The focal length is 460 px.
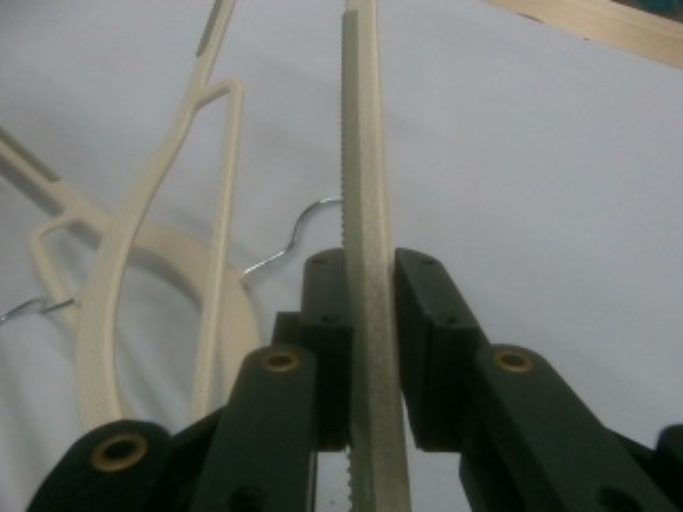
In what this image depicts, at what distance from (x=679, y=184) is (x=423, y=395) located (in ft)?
0.85

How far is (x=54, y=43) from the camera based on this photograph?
31.4cm

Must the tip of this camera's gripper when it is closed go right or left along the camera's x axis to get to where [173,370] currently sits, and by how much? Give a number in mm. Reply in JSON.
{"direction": "left", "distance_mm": 78}

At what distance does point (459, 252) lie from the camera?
0.23m

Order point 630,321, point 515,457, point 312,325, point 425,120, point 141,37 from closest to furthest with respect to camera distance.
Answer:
point 515,457, point 312,325, point 630,321, point 425,120, point 141,37

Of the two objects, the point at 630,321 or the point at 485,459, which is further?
the point at 630,321

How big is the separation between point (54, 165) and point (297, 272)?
158 millimetres

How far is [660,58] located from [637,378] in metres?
0.27

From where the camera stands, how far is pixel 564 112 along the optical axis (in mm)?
290

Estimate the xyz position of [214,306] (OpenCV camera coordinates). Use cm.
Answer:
(-5.9, 2.3, 21.2)

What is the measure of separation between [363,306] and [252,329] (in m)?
0.12

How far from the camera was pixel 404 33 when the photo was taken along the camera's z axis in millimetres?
329

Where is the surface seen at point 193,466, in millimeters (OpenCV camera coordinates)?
(-20, 29, 62)

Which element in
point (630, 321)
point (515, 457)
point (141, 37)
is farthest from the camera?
point (141, 37)

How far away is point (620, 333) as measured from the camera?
0.698 ft

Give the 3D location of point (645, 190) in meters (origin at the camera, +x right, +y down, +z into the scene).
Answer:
(0.166, -0.036, 0.258)

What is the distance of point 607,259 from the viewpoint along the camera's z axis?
0.769ft

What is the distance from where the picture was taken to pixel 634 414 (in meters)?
0.19

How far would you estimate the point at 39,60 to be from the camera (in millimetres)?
305

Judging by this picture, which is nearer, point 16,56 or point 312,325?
point 312,325

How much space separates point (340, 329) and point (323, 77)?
0.853ft

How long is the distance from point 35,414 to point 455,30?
0.34 metres

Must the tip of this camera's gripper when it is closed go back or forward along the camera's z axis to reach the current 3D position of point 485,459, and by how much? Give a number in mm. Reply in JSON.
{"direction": "back", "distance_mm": 44}

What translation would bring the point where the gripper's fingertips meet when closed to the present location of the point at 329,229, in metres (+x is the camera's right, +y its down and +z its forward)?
(-0.011, -0.022, 0.129)

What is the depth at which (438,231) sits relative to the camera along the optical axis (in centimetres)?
24.2

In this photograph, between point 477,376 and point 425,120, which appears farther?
point 425,120

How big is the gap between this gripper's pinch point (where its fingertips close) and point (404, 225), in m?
0.14
